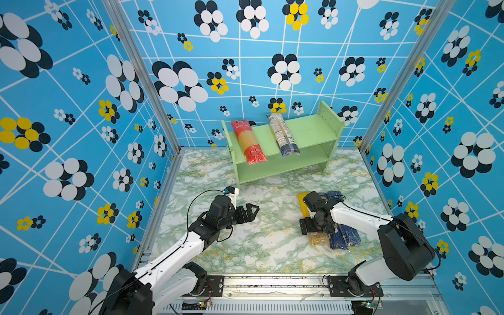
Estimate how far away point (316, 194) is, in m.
0.76
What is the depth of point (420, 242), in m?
0.46
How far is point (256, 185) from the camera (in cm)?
105.2
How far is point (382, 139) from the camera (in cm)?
107.0
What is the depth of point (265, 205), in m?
0.98
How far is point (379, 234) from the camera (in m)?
0.46
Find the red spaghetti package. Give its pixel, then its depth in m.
(254, 153), 0.768 m
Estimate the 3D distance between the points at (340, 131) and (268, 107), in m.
0.40
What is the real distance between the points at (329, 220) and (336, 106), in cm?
65.7
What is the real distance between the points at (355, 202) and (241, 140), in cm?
65.7
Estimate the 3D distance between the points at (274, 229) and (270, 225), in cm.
2.5
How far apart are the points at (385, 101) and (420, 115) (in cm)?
20.9
